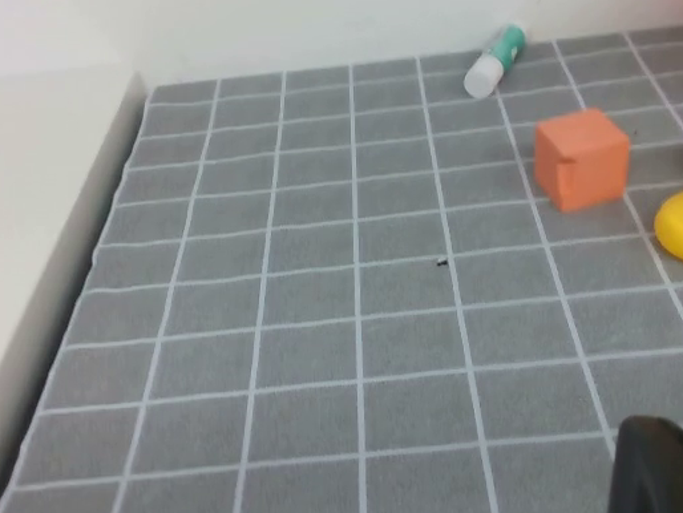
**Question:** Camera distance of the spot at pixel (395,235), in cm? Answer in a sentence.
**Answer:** From where the picture was taken, the spot at pixel (395,235) is about 46 cm away.

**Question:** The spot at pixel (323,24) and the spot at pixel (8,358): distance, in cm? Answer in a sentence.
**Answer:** The straight-line distance between the spot at pixel (323,24) and the spot at pixel (8,358) is 34 cm.

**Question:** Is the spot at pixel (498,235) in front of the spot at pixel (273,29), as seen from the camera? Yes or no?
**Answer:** Yes

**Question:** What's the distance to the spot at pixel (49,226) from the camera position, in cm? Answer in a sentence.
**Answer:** The camera sees the spot at pixel (49,226) at a depth of 49 cm.

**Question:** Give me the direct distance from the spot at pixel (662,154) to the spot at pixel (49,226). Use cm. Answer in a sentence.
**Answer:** The distance from the spot at pixel (662,154) to the spot at pixel (49,226) is 37 cm.

